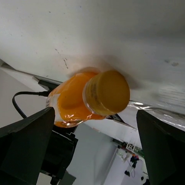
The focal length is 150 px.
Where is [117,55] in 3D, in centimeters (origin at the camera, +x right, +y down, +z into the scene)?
(2.0, -3.0, 12.0)

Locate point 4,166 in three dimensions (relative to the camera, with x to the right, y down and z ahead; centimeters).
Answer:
(-4.3, 3.6, 7.6)

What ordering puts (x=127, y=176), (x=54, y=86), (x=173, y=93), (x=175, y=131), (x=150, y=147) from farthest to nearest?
(x=127, y=176) > (x=54, y=86) > (x=173, y=93) > (x=150, y=147) > (x=175, y=131)

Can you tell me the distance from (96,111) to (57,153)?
14.6 centimetres

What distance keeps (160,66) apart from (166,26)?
0.116ft

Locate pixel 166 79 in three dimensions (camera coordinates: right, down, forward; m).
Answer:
(0.058, -0.010, 0.115)

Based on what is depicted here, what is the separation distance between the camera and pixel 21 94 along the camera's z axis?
0.534 m

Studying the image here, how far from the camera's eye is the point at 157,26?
0.256 feet

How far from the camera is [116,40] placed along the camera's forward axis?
0.344 feet

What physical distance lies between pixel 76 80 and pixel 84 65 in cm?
1.9

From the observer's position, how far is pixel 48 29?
13.9 centimetres

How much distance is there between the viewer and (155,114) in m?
0.181

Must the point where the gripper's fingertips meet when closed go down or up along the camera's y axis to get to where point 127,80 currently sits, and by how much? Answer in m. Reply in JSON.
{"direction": "up", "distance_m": 0.030}

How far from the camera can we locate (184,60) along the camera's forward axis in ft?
0.293

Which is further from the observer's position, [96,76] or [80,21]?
[96,76]

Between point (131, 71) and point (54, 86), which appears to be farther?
point (54, 86)

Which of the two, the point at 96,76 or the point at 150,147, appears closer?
the point at 150,147

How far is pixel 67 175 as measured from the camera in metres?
0.849

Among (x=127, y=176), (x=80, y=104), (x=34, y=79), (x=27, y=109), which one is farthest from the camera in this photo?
(x=127, y=176)

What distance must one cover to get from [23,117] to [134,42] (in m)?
0.267

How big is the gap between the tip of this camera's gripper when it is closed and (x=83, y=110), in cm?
1.2

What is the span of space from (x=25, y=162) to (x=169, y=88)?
0.395 feet

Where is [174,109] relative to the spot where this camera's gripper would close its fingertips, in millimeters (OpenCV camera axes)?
(84, 0, 5)

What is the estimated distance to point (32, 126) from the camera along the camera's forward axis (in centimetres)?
10.6

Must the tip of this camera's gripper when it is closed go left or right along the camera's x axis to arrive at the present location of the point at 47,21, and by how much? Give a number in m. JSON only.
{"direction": "left", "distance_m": 0.039}

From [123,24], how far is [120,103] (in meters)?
0.072

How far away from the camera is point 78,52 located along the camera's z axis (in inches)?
5.80
